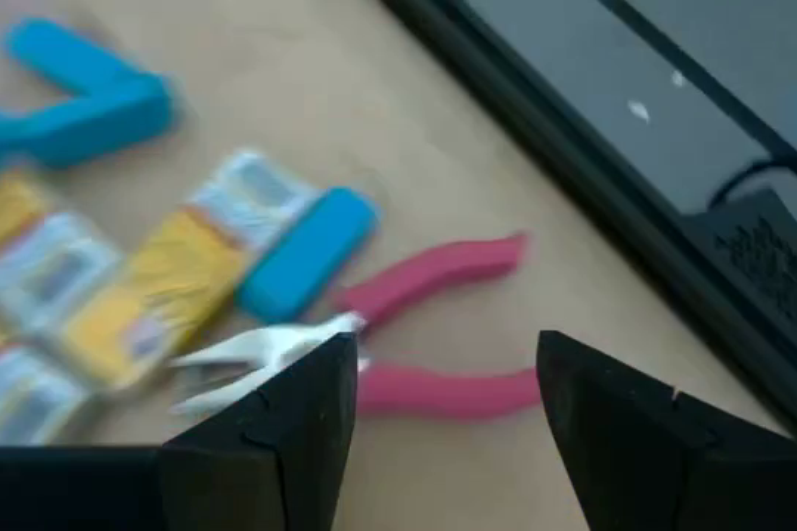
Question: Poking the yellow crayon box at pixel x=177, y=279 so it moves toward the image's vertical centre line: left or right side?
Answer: Left.

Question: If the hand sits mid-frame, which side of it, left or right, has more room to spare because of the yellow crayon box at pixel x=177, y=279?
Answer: Right.

